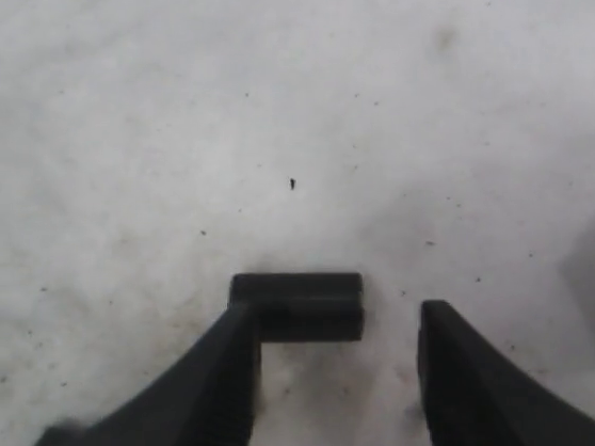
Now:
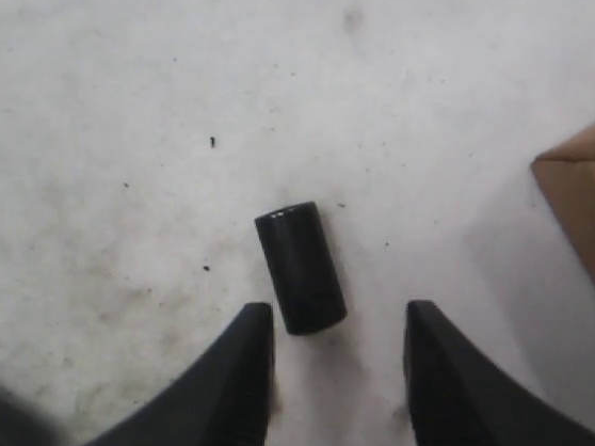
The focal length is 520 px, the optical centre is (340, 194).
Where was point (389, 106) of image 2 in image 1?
[483, 134]
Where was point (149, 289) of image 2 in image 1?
hidden
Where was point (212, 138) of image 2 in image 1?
[292, 179]
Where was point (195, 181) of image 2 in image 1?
[276, 225]
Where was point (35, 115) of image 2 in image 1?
[99, 164]
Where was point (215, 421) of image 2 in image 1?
on the gripper
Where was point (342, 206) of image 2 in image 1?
[431, 244]
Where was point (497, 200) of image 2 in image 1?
[594, 228]
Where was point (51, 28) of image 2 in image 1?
[105, 64]
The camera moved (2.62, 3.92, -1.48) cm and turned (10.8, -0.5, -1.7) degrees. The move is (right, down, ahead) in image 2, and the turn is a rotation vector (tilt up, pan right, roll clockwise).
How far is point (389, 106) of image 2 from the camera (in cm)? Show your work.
Match in image 1: (483, 134)
Lens distortion: small
Corrected for the turn = (483, 134) rotated by (-10.8, 0.5, 1.7) degrees = (488, 237)
Disparity in y = 237 - 106 = 131 px
Pixels from centre = 237 - 194 = 43 px
Depth = (focal length * move down - pixels from centre * move ahead) / disparity = (520 * 3.92 - 43 * (-1.48)) / 131 = (2038.4 - (-63.64)) / 131 = 2102.04 / 131 = 16.0 cm
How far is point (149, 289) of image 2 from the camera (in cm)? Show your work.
Match in image 1: hidden, so can't triangulate
Depth by eye: about 15.6 cm
